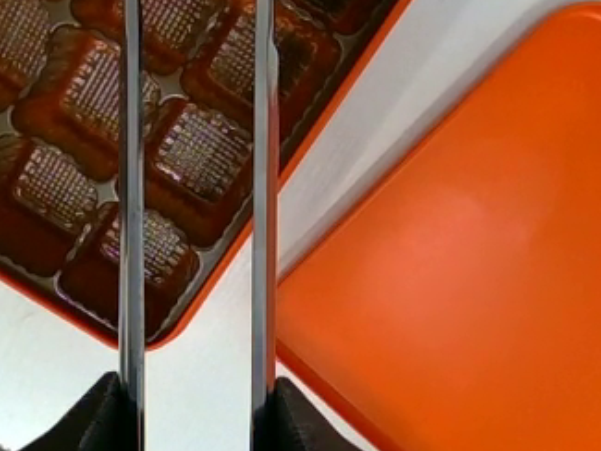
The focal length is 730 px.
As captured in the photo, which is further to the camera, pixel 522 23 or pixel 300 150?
pixel 522 23

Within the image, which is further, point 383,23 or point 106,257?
point 106,257

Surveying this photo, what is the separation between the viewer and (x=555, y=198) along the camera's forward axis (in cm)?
30.3

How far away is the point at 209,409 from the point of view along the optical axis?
1.073 ft

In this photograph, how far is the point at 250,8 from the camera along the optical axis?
27.8 cm

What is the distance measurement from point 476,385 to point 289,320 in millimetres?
87

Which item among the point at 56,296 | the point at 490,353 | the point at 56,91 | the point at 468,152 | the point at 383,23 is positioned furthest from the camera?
the point at 490,353

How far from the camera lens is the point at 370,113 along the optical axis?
295mm

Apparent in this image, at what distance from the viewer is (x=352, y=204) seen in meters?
0.304

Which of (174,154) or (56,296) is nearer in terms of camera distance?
(56,296)

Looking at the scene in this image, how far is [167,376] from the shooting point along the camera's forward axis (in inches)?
12.71

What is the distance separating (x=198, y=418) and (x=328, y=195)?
0.120m

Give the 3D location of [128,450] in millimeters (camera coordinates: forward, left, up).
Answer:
(122, 30, -40)

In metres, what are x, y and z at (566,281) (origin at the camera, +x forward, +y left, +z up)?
(0.313, -0.109, -0.024)

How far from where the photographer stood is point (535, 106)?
0.294 meters

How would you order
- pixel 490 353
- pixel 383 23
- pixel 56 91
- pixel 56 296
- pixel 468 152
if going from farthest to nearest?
pixel 490 353 → pixel 468 152 → pixel 56 91 → pixel 56 296 → pixel 383 23

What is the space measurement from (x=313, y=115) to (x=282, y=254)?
0.083 m

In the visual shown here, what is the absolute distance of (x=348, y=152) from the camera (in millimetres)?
299

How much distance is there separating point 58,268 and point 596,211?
8.35 inches

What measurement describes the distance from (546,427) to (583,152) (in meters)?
0.122

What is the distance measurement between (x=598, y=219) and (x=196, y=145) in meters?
0.162

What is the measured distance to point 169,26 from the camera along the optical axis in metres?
0.278

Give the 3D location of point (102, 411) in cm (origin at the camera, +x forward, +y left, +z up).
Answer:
(11.5, 3.3, -3.1)
